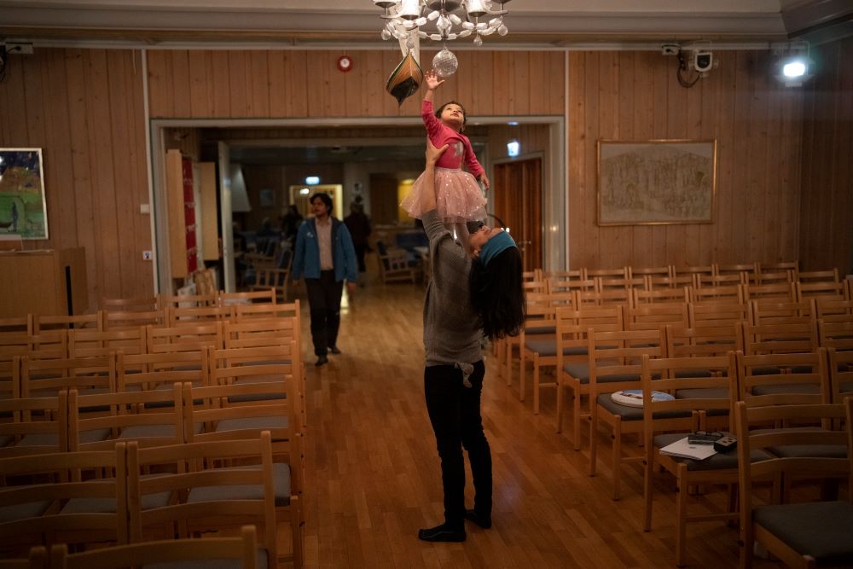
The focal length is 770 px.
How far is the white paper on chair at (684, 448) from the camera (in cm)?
363.9
